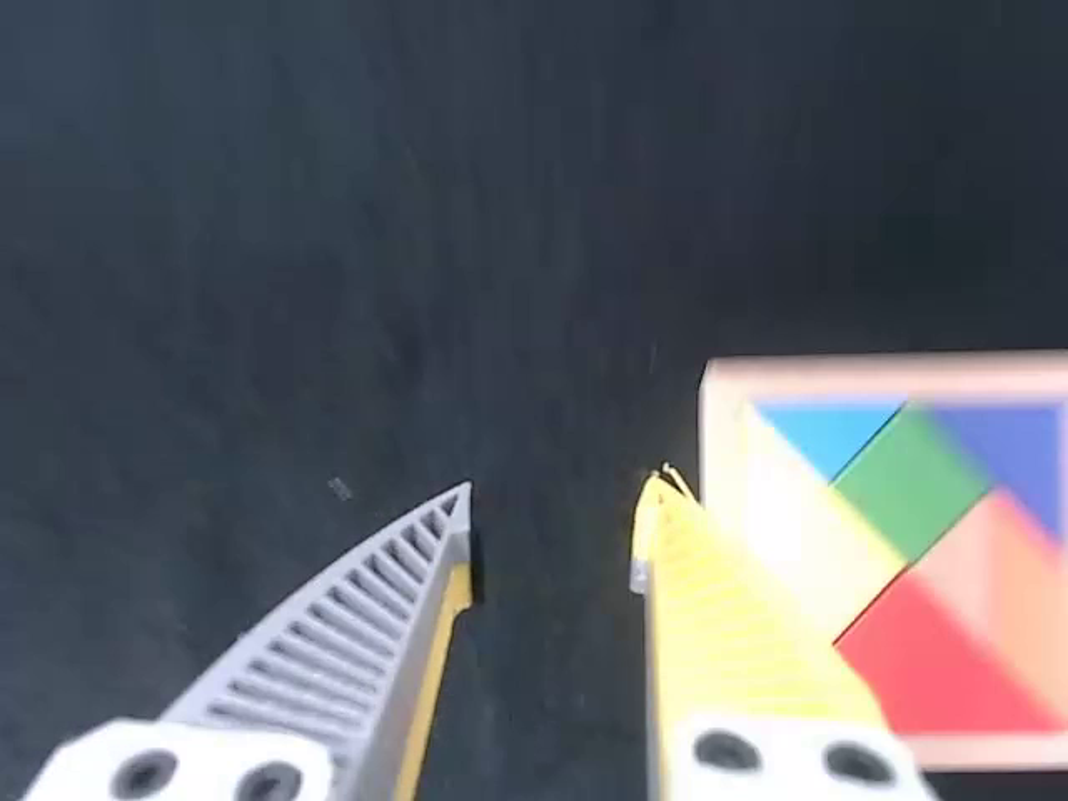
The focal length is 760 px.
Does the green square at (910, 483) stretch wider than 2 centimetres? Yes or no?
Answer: yes
